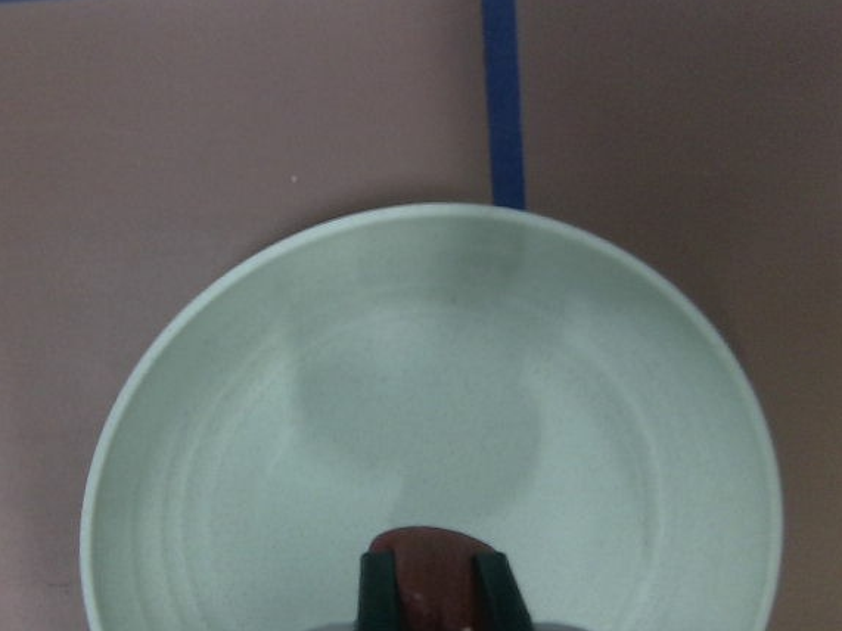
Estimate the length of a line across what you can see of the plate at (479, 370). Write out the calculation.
Physical span ≈ 18.7 cm
Edge pixels: (93, 461), (765, 426)
Span in the image = sqrt((765 - 93)^2 + (461 - 426)^2) = 673 px
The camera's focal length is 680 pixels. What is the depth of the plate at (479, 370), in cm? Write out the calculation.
Depth = focal length * physical span / span in the image = 680 * 18.7 / 673 = 18.9 cm
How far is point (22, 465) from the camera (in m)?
0.211
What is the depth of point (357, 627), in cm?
12.5
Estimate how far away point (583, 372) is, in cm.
20.9
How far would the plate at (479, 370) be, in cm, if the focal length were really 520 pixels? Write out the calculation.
Depth = focal length * physical span / span in the image = 520 * 18.7 / 673 = 14.4 cm
